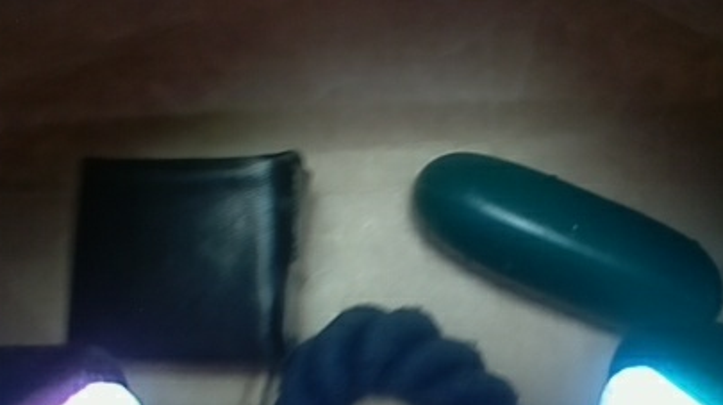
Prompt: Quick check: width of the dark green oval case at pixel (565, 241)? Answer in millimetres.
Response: Around 27 mm, I'd say.

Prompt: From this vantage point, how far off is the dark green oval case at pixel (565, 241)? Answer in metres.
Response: Looks like 0.127 m.

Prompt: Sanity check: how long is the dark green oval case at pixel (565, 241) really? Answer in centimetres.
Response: I'd guess 7.2 cm.

